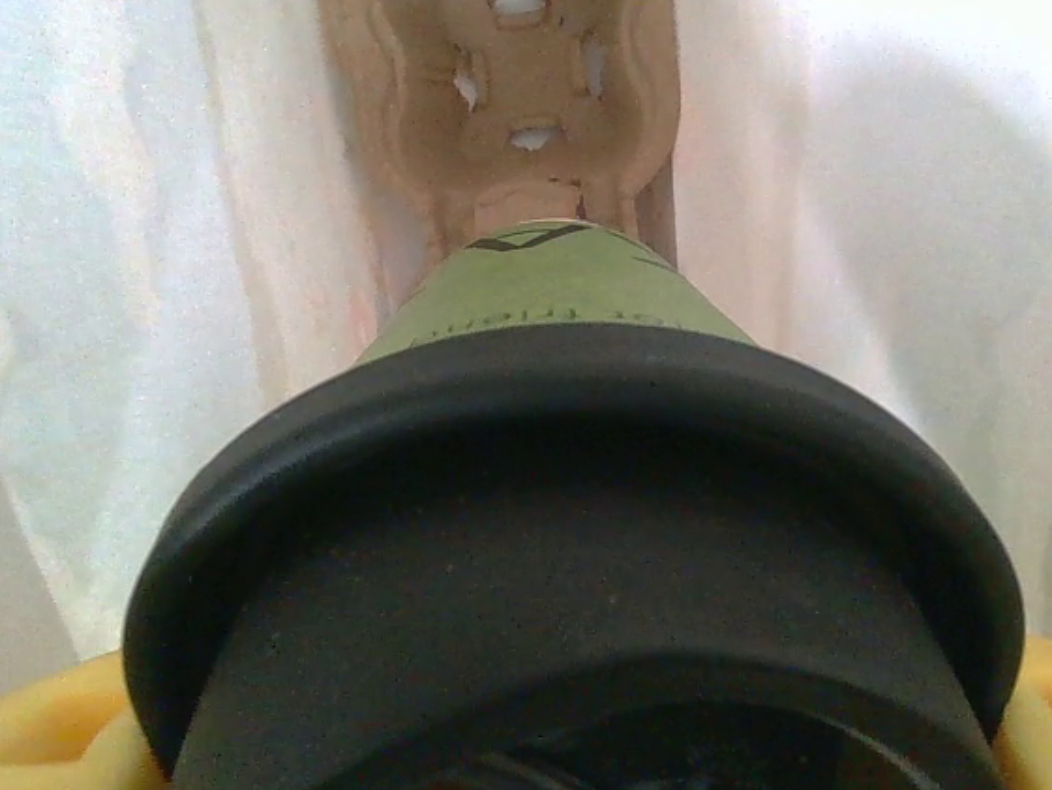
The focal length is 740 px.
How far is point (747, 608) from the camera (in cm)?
4.6
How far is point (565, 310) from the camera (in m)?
0.077
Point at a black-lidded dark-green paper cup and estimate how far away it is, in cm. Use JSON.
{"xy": [580, 554], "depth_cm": 4.8}
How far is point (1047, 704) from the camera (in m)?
0.068
